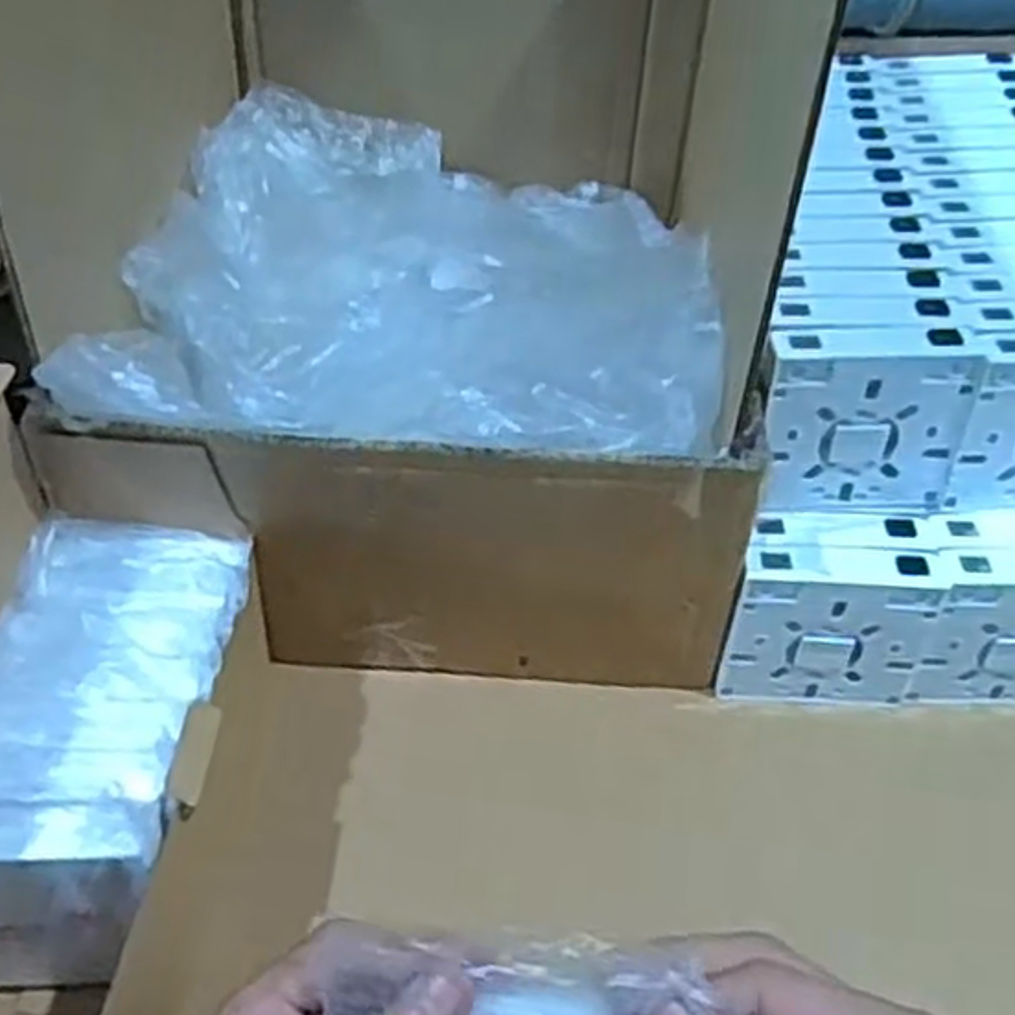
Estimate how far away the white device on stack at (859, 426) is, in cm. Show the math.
Opposite edges: (765, 413), (969, 413)
True span ≈ 8.9 cm
Span in pixels = 969 - 765 = 204 px
Focal length ≈ 1160 px
Depth = focal length * true span / span in pixels = 1160 * 8.9 / 204 = 50.6 cm
